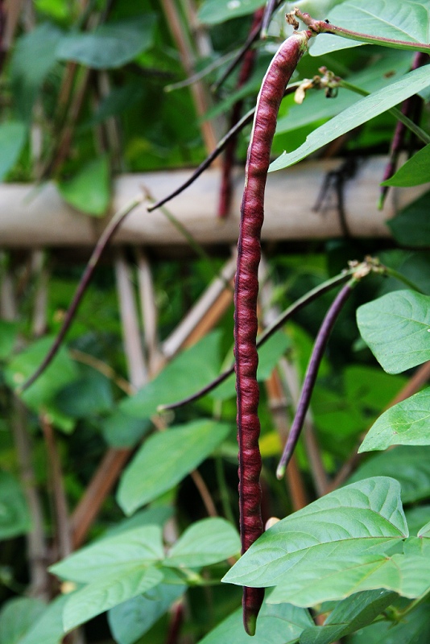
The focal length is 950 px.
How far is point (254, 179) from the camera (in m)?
0.321
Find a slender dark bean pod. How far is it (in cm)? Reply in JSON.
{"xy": [250, 297], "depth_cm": 32.4}
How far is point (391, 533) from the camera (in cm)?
32.4
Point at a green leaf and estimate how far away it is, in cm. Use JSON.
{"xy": [325, 544], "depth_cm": 32.0}
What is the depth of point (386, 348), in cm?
36.0
